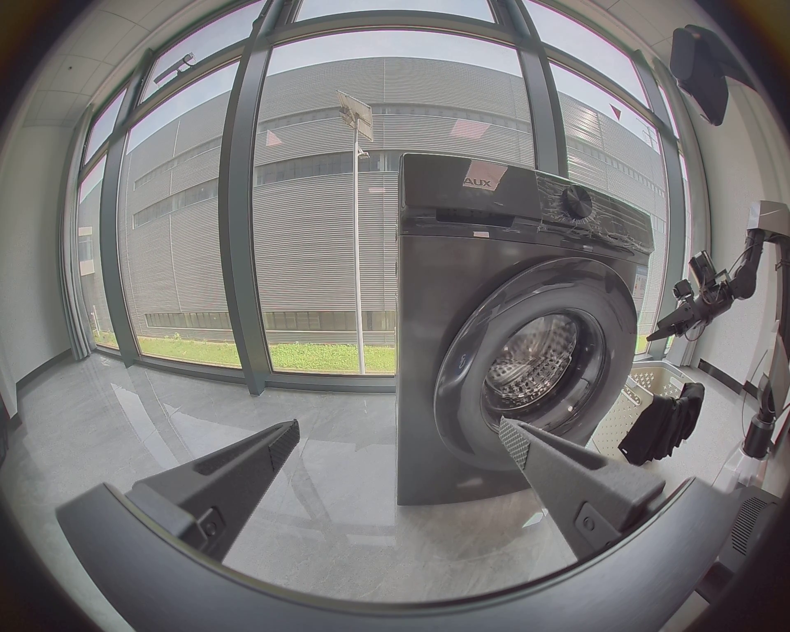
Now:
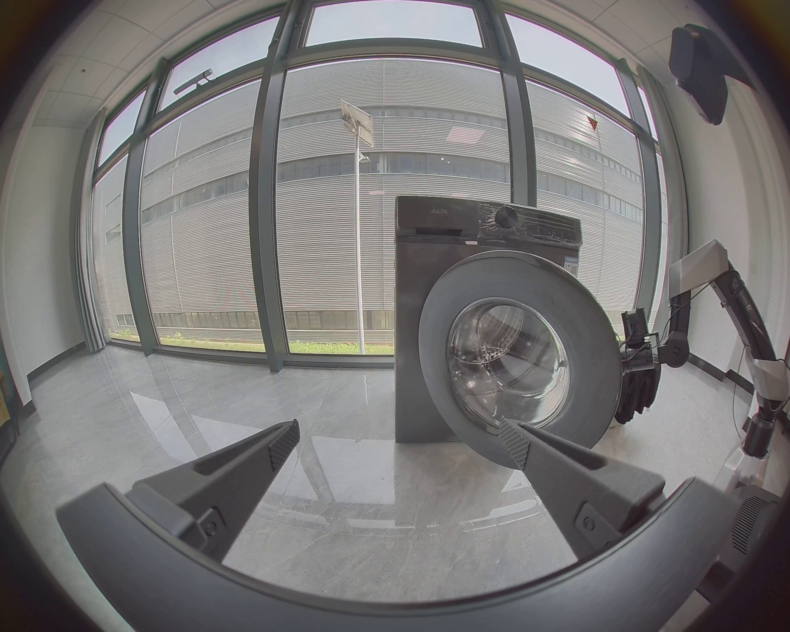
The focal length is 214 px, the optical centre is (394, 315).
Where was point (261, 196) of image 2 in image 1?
[234, 186]
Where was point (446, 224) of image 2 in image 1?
[489, 205]
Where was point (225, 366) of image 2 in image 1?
[203, 385]
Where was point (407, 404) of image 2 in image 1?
[414, 470]
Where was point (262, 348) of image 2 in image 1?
[243, 365]
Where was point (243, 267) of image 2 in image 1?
[218, 271]
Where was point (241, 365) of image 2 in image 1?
[220, 384]
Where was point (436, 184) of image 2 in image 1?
hidden
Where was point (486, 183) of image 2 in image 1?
hidden
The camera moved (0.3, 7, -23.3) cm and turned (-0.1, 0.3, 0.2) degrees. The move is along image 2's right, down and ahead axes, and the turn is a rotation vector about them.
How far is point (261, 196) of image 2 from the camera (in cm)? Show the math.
Match in image 1: (234, 186)
Lens distortion: too large to triangulate
Depth ≈ 94.5 cm
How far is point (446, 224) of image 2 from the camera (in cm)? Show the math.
Match in image 1: (489, 205)
Lens distortion: too large to triangulate
Depth ≈ 50.0 cm
